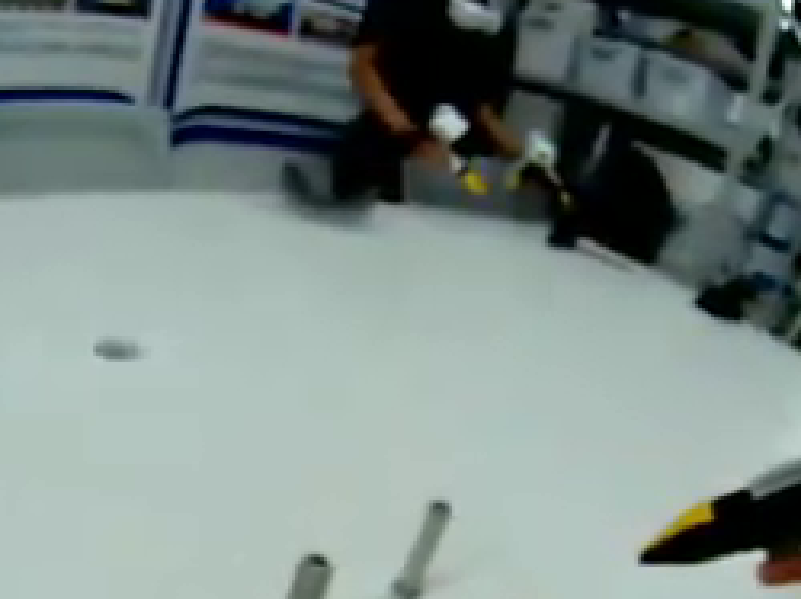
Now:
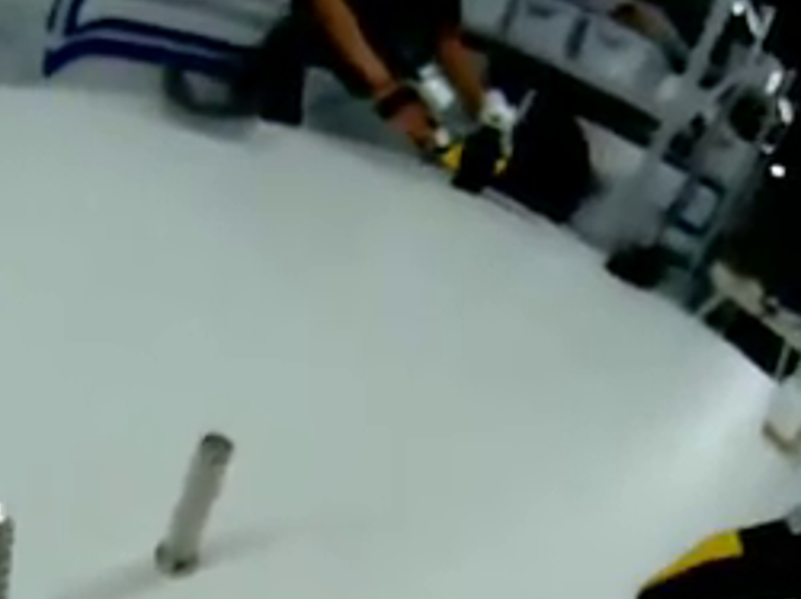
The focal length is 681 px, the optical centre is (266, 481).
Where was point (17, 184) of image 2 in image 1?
[198, 294]
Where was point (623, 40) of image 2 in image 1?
[682, 71]
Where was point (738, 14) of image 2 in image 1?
[785, 30]
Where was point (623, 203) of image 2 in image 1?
[706, 230]
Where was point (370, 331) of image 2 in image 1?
[509, 402]
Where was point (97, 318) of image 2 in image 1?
[306, 412]
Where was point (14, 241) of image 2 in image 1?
[218, 349]
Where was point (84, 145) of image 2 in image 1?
[236, 250]
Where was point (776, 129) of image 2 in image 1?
out of view
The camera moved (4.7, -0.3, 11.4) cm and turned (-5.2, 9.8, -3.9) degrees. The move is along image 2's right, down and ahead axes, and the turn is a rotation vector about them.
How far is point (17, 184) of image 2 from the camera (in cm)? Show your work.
Same point in image 1: (198, 294)
Lens distortion: too large to triangulate
Estimated depth ≈ 51.6 cm
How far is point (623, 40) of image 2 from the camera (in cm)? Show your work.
Same point in image 1: (682, 71)
Lens distortion: too large to triangulate
Estimated depth ≈ 178.5 cm
